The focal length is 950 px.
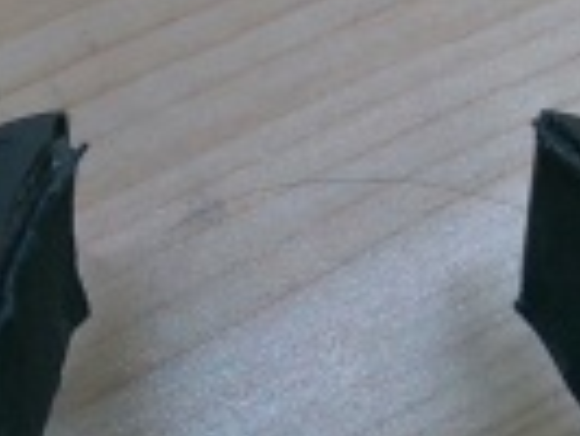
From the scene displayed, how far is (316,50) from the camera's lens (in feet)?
0.45

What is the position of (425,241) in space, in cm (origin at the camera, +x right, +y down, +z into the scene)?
(1.7, 0.3, 12.6)

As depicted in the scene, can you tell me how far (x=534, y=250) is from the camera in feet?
0.33

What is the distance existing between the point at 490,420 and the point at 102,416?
46 millimetres

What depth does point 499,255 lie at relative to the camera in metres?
0.12

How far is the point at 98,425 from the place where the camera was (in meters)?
0.12

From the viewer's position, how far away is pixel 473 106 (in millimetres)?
134

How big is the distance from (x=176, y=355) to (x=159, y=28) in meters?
0.05

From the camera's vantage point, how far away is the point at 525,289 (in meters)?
0.12

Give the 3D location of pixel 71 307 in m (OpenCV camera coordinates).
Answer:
(-0.027, 0.011, 0.116)

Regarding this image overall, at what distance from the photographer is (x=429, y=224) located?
0.13 m

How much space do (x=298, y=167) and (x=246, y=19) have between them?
0.084ft

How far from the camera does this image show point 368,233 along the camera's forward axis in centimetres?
12.6

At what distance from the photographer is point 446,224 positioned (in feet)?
0.42

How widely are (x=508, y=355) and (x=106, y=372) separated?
49 millimetres

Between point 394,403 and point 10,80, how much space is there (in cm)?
7.0

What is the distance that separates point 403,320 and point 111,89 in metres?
0.05

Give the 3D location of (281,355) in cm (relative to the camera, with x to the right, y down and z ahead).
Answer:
(-0.1, 1.7, 12.0)
